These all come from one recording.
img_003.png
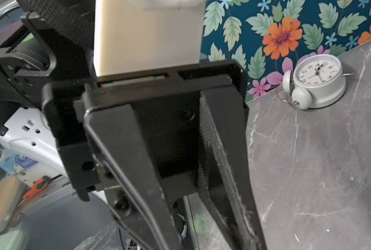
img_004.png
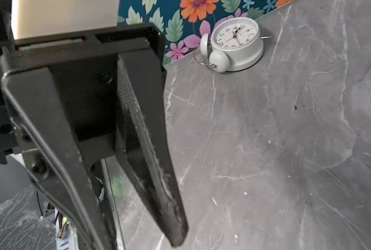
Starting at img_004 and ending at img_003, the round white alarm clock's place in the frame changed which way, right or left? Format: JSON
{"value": "right"}
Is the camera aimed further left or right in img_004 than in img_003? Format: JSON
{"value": "right"}
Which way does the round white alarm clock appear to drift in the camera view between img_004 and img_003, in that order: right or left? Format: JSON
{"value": "right"}
